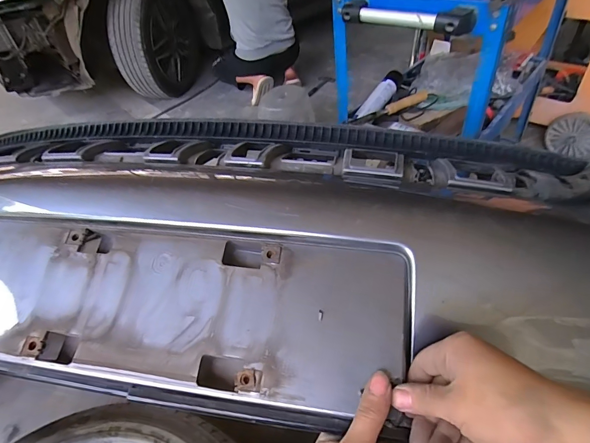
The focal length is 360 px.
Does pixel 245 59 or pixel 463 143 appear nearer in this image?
pixel 463 143

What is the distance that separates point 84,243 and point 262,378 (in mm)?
250

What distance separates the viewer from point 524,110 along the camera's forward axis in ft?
4.201

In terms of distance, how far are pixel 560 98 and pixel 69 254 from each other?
1.803m

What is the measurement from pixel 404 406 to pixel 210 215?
251 millimetres

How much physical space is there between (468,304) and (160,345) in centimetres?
56.9

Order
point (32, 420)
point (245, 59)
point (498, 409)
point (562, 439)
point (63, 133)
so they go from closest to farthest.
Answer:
point (562, 439) < point (498, 409) < point (63, 133) < point (32, 420) < point (245, 59)

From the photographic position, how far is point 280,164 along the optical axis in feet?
1.454

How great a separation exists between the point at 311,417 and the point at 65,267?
0.301 m

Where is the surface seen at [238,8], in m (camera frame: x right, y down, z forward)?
(-0.277, -1.038, 1.778)

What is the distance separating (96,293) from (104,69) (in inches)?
79.73

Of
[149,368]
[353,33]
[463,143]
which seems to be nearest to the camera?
[149,368]

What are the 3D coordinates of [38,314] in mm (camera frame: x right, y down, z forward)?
(-265, 96, 382)

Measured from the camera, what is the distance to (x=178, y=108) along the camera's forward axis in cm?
215.9

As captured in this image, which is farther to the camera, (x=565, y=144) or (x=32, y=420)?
(x=565, y=144)

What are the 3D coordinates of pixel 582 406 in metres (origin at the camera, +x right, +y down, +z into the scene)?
(0.163, 0.105, 0.201)

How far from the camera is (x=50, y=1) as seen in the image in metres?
1.701

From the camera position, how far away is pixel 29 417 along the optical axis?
95.5cm

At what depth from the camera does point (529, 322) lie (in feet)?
2.006

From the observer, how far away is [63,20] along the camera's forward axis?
6.020 ft

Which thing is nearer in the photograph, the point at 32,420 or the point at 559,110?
the point at 32,420

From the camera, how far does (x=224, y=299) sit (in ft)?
1.156

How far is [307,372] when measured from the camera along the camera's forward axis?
31.7cm
